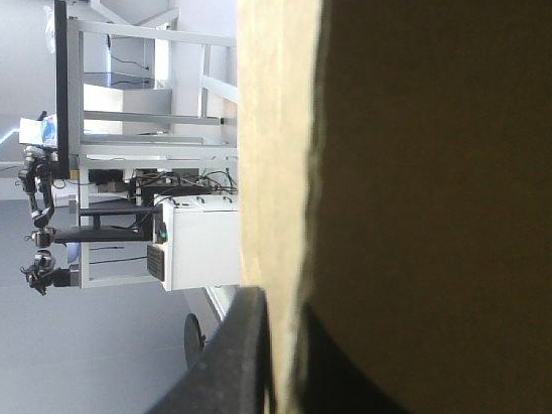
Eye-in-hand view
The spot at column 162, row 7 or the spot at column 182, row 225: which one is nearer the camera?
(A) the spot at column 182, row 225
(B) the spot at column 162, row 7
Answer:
(A) the spot at column 182, row 225
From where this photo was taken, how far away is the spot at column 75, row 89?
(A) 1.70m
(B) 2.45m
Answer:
(B) 2.45m
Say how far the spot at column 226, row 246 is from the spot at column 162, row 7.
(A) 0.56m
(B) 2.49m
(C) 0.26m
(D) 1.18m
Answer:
(B) 2.49m
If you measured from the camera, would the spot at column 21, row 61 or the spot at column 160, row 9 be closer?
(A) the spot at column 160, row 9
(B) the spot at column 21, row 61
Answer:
(B) the spot at column 21, row 61
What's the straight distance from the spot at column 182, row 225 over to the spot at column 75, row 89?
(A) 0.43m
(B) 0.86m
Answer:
(B) 0.86m
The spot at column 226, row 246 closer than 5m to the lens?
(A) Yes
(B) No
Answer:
(A) Yes
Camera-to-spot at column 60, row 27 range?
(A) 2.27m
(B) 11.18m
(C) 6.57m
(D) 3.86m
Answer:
(A) 2.27m
